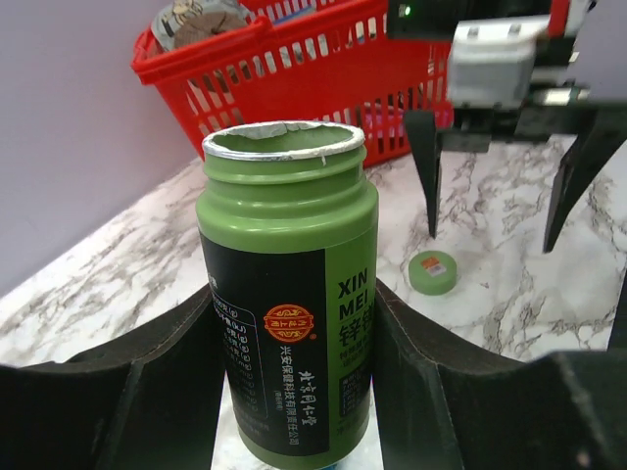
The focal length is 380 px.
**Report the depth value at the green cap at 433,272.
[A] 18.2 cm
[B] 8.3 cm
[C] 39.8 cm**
[C]

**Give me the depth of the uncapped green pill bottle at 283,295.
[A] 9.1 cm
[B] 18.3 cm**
[A]

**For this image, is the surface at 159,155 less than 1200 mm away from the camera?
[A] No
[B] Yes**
[B]

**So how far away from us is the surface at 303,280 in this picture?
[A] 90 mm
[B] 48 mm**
[A]

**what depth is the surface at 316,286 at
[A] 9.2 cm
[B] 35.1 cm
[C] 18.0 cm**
[A]

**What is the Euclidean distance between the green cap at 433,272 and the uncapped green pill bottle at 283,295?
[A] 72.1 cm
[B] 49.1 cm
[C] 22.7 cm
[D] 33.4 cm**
[D]

